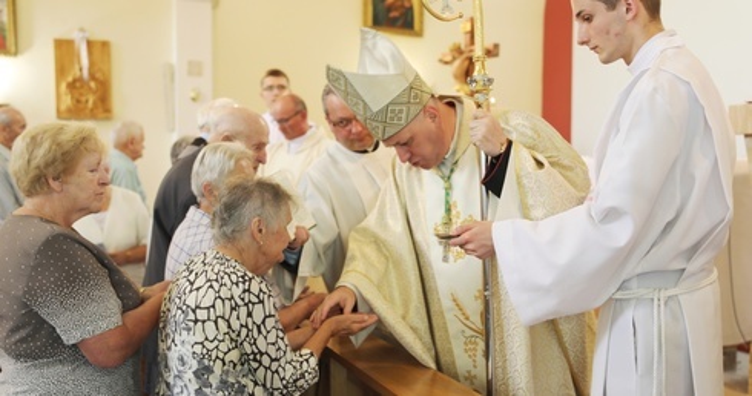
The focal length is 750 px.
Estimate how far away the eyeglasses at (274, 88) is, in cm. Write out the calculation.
Endpoints: (261, 89), (287, 87)
True size ≈ 23.0 cm
Apparent size = √((287 − 261)² + (89 − 87)²) = 26 px
Distance from the camera = focal length × true size ÷ apparent size = 750 × 23.0 ÷ 26 = 663.5 cm
